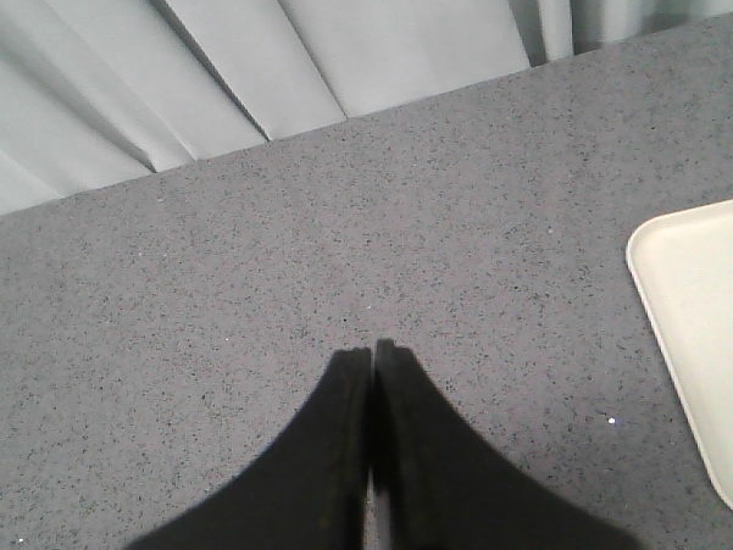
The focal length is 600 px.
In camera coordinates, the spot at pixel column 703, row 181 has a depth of 47 cm.
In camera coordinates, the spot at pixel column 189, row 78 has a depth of 56 cm.
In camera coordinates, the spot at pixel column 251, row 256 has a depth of 57 cm.
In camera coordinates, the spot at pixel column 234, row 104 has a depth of 60 cm.
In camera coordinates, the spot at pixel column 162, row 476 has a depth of 49 cm.
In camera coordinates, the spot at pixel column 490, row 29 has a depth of 55 cm.
